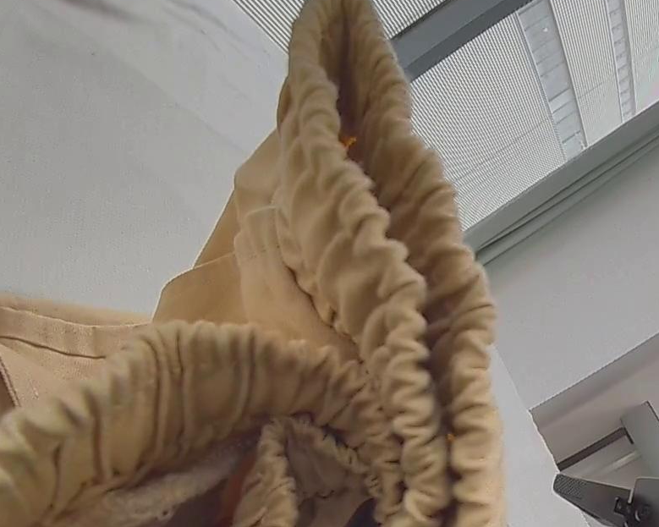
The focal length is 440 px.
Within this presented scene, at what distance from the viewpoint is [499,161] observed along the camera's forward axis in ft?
5.753

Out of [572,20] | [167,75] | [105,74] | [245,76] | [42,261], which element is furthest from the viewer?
[572,20]

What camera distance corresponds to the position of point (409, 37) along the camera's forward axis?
1.282 metres

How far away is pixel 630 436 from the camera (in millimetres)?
1822

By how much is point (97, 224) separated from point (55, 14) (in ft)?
0.747

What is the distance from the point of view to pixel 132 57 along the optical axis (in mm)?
420

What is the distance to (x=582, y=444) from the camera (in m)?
2.087

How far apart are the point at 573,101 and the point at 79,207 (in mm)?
1879

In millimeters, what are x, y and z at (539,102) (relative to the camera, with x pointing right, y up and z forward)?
(815, 654, 1558)

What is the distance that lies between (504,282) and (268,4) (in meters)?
1.523

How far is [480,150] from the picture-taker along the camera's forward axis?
5.509 ft

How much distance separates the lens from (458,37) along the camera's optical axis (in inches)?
48.23

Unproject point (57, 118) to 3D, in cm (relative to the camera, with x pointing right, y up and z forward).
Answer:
(-19.9, 10.3, 29.0)

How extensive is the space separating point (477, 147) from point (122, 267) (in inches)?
64.13

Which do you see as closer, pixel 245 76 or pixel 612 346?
pixel 245 76

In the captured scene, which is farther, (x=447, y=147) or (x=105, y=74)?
(x=447, y=147)

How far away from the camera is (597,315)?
1685 millimetres

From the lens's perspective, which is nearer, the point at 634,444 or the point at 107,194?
the point at 107,194

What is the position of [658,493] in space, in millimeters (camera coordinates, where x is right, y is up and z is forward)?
(201, -148, 205)

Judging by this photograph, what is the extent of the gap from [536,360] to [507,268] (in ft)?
1.502

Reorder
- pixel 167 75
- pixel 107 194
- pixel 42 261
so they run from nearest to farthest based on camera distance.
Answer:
pixel 42 261 → pixel 107 194 → pixel 167 75

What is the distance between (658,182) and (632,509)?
2006 millimetres

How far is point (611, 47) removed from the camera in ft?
4.649
